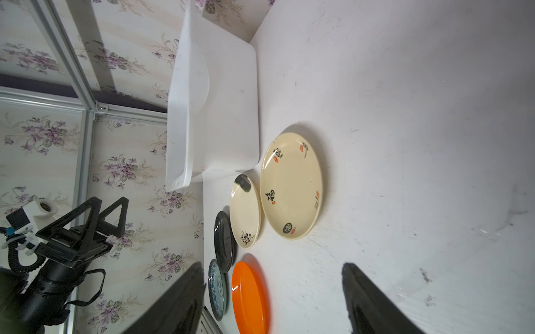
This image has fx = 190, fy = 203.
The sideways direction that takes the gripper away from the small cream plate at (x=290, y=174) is left.
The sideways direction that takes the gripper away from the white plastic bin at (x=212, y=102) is right.
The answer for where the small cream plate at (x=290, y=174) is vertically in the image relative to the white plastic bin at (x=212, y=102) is down.
